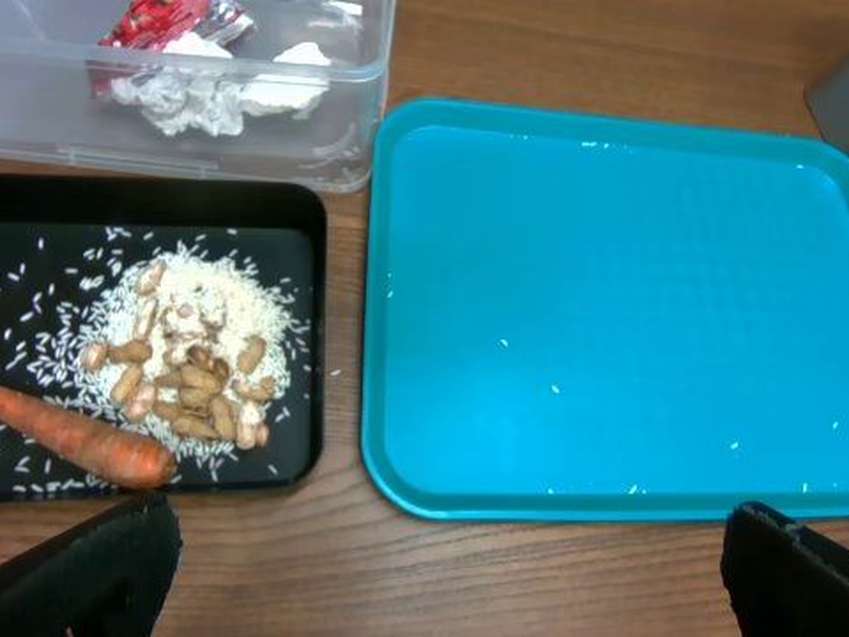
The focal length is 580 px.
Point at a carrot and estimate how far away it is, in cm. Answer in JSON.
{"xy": [119, 453], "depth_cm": 29.4}
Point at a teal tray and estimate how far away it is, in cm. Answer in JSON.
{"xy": [650, 356], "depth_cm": 39.9}
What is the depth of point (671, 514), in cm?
34.6
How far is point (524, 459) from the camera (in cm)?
35.8
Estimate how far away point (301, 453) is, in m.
0.34
